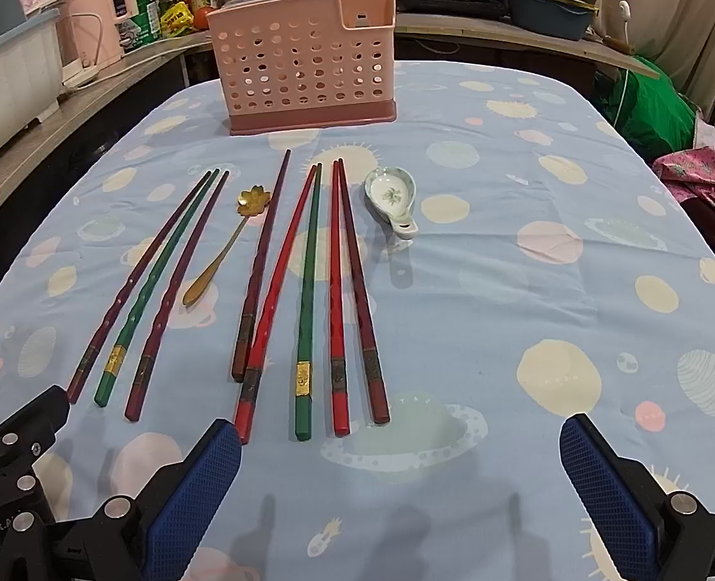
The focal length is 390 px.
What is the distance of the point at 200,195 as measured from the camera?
318 millimetres

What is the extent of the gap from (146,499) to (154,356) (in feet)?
0.516

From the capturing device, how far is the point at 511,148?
338 mm

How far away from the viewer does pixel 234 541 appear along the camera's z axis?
0.461 feet

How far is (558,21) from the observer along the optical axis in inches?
26.70

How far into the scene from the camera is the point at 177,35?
0.868 meters

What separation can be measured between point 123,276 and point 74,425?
0.392ft

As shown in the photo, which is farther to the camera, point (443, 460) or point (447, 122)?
point (447, 122)

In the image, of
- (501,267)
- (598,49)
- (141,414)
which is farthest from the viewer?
(598,49)

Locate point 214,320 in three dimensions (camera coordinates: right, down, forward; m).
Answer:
(-0.086, 0.017, 0.225)

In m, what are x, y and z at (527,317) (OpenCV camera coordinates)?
(0.095, 0.015, 0.207)

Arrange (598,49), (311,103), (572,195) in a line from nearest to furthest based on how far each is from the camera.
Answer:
(572,195) → (311,103) → (598,49)

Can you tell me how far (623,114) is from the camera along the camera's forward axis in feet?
2.674

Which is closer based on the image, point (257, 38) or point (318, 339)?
point (318, 339)

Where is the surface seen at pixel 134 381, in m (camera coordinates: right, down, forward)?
(-0.129, 0.049, 0.196)

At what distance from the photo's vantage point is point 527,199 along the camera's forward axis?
0.280m

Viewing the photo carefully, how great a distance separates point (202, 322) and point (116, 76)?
1.983ft

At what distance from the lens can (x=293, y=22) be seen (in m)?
0.308

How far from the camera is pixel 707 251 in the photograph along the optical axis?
0.776ft

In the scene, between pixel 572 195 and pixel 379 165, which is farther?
pixel 379 165

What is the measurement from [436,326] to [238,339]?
108mm

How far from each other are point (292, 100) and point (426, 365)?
0.311m

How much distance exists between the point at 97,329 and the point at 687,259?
0.441 meters
